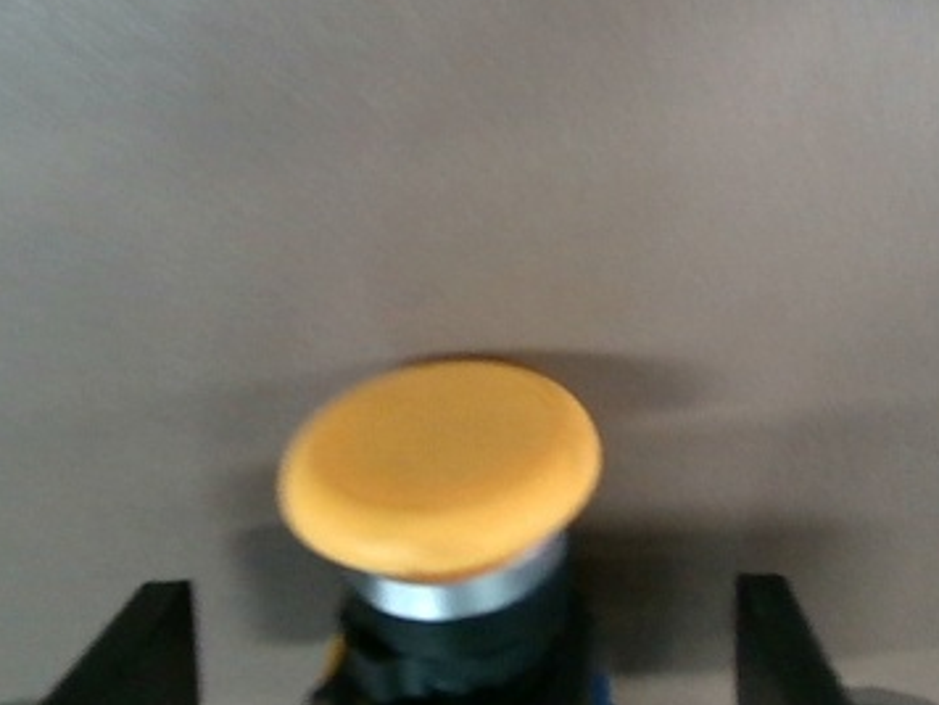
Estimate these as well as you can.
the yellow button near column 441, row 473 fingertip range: 5 centimeters
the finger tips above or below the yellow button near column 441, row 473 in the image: below
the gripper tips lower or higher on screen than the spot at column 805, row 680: higher
